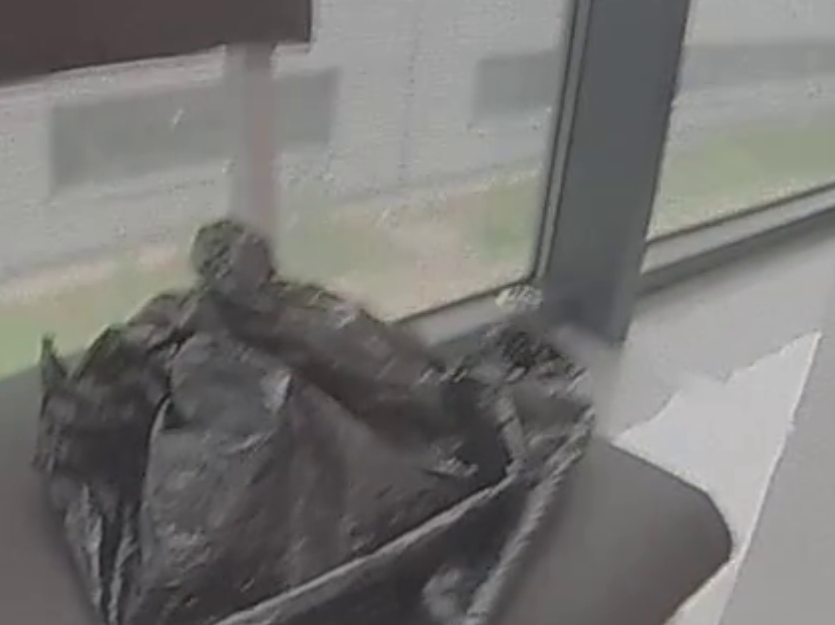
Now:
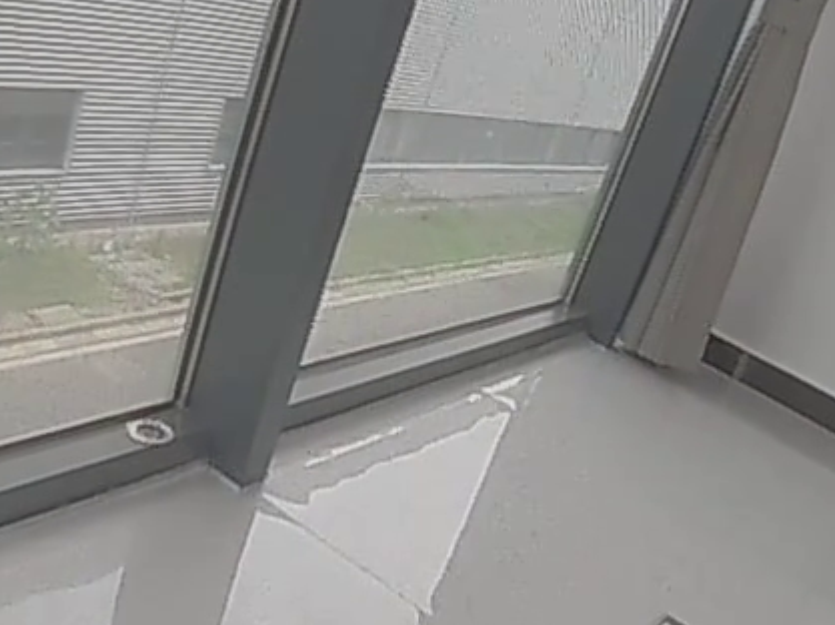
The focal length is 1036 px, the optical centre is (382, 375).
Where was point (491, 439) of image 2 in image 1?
[826, 299]
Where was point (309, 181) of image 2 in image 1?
[640, 48]
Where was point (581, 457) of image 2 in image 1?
out of view
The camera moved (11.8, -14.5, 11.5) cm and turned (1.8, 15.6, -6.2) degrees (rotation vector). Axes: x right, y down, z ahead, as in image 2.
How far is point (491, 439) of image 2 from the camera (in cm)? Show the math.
Same point in image 1: (826, 299)
Lens distortion: too large to triangulate
Estimated depth: about 205.2 cm
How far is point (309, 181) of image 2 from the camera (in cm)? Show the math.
Same point in image 1: (640, 48)
Lens distortion: too large to triangulate
Estimated depth: about 142.5 cm
